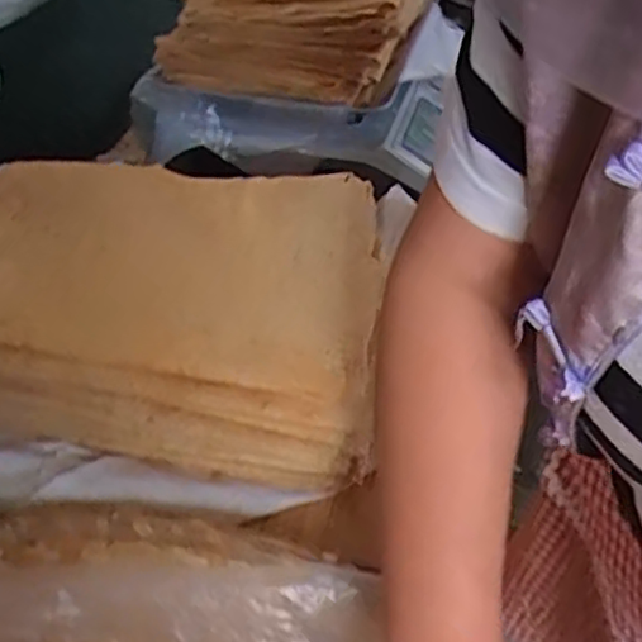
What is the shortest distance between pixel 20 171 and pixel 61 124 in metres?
0.495

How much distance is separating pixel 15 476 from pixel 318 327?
23.0 centimetres

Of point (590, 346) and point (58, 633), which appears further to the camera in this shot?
point (58, 633)

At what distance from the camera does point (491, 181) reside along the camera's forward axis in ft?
1.129

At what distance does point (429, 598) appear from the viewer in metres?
0.374

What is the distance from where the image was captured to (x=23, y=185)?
581 mm

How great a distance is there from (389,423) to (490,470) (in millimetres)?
53

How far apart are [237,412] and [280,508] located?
0.085 m

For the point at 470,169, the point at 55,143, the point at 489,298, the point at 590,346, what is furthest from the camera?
the point at 55,143

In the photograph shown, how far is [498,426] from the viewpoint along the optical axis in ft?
1.289

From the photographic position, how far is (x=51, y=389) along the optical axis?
520mm

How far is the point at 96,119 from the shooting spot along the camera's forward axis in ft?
3.735

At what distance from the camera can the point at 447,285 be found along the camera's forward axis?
1.247 feet

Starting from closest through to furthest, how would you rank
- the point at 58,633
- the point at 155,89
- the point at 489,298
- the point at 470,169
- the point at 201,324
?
the point at 470,169, the point at 489,298, the point at 58,633, the point at 201,324, the point at 155,89

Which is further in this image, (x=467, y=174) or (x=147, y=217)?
(x=147, y=217)

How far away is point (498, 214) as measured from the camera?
0.351 meters

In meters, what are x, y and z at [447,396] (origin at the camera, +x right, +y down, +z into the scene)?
(0.060, 0.036, 0.386)

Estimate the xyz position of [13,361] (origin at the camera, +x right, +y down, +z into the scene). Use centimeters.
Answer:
(-19.5, 2.6, 51.2)

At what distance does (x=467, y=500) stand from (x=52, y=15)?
85.7 centimetres

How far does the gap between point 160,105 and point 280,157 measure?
0.415 feet

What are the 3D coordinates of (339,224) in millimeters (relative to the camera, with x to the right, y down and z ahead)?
(13, -68, 568)

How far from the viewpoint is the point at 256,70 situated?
0.712 metres

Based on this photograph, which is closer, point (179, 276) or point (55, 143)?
point (179, 276)
